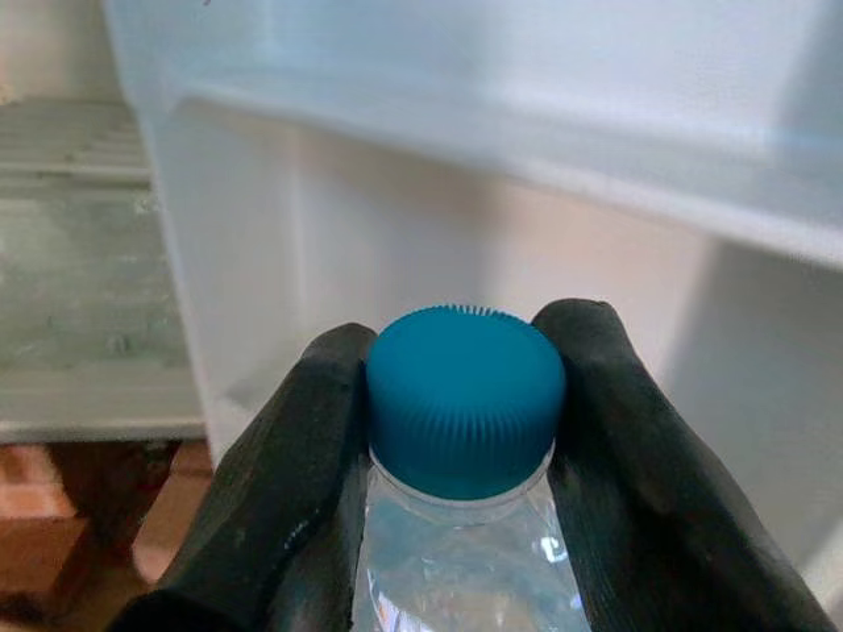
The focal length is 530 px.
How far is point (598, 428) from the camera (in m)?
0.067
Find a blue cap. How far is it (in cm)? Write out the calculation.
Position in the image: (466, 381)
Endpoints: (465, 307), (465, 499)
Size in pixels = 499 - 307 = 192 px
Physical size ~ 2.9 cm
Depth = focal length * physical size / size in pixels = 530 * 2.9 / 192 = 8.0 cm
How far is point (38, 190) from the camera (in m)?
0.496
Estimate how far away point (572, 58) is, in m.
0.203
